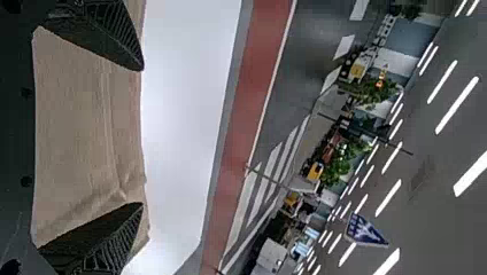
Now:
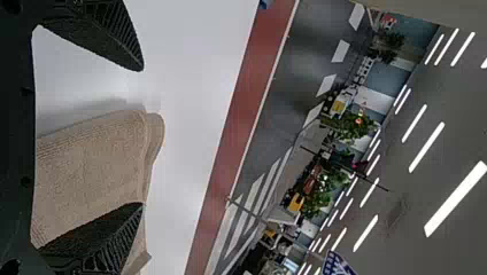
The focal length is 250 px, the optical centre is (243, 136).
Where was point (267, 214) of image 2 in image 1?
[287, 182]
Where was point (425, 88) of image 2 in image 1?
[455, 43]
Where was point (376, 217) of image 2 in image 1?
[399, 181]
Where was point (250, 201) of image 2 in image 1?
[270, 169]
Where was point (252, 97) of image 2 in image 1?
[265, 59]
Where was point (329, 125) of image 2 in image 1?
[347, 90]
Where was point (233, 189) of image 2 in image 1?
[251, 157]
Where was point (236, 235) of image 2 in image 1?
[257, 203]
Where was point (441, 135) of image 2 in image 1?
[473, 93]
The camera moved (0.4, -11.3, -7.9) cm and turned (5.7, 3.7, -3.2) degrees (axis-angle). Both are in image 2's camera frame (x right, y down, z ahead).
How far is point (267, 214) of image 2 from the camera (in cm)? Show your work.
Match in image 1: (287, 182)
Lens distortion: small
Without the rotation = (287, 182) rotated by (-5.7, -3.7, 3.2) degrees = (268, 210)
Disparity in y = 210 - 214 = -4 px, too small to triangulate
Estimated depth ~ 783.3 cm
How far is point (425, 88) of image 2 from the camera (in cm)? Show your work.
Match in image 1: (455, 43)
Lens distortion: small
Without the rotation = (455, 43) rotated by (-5.7, -3.7, 3.2) degrees = (427, 85)
Disparity in y = 85 - 88 = -3 px, too small to triangulate
Estimated depth ~ 840.7 cm
